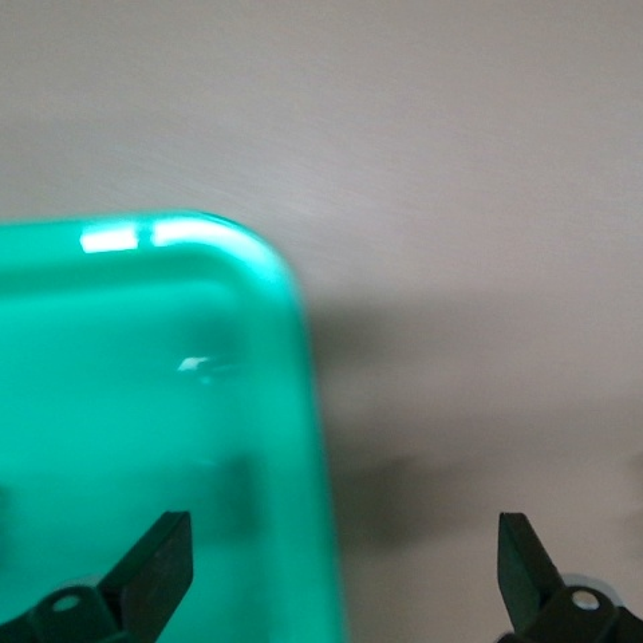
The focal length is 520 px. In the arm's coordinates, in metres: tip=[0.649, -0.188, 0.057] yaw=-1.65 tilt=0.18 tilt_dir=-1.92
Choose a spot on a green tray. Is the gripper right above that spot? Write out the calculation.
Green tray: pixel (129, 382)
Going straight down, the gripper lands at: (331, 452)
Error right in the image ≈ -0.079 m
Error up in the image ≈ 0.036 m
Image right, in the arm's axes = (cos(yaw), sin(yaw)) = (cos(-1.65), sin(-1.65)) = (-0.079, -0.997)
Image up, in the arm's axes = (-sin(yaw), cos(yaw)) = (0.997, -0.079)
Move = error right · image right + error up · image up = -0.079 · (-0.079, -0.997) + 0.036 · (0.997, -0.079) = (0.042, 0.076) m
Goal = tip + move = (0.649, -0.188) + (0.042, 0.076) = (0.691, -0.112) m
Length of the move = √(0.042² + 0.076²) = 0.087 m
Lined up (within 0.02 m)? 0.087 ≥ 0.02, so no
